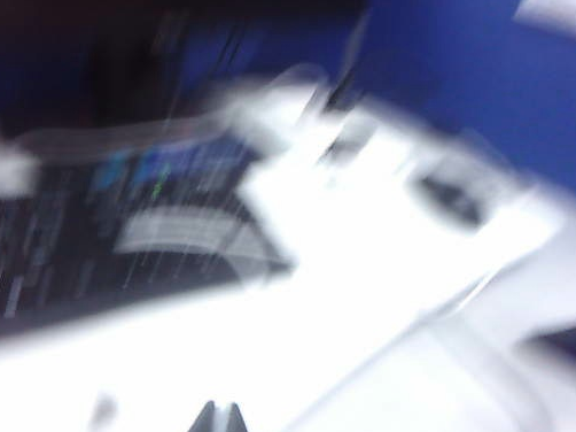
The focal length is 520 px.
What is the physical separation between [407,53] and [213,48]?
0.348m

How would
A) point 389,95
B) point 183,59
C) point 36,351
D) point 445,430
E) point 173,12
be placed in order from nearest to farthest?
point 36,351, point 445,430, point 173,12, point 183,59, point 389,95

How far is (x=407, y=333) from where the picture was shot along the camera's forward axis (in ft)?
1.497

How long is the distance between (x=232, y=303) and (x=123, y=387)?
0.334 ft

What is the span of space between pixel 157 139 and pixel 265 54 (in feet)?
1.020

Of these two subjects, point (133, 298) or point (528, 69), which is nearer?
point (133, 298)

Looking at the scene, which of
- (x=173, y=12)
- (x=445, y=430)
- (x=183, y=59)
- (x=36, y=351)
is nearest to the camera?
(x=36, y=351)

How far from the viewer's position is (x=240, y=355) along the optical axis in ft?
1.154

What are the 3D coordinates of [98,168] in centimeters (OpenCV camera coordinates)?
(-17.9, -4.5, 48.7)

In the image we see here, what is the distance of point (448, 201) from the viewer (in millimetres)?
579

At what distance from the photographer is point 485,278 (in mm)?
495

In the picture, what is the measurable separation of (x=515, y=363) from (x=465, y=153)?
0.435m

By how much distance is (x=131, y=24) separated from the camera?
450mm

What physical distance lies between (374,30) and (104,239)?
705 millimetres

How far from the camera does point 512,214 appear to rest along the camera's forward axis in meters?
0.589

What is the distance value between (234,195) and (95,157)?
0.485ft

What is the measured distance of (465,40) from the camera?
806mm

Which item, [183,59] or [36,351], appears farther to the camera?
[183,59]

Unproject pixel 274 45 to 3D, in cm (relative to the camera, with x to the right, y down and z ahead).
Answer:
(-2.0, -26.4, 79.9)

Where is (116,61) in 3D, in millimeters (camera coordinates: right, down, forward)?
(-174, -156, 520)

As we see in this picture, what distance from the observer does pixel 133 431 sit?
293 mm

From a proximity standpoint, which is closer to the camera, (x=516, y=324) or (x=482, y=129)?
(x=516, y=324)

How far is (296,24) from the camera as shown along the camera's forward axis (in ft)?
1.940
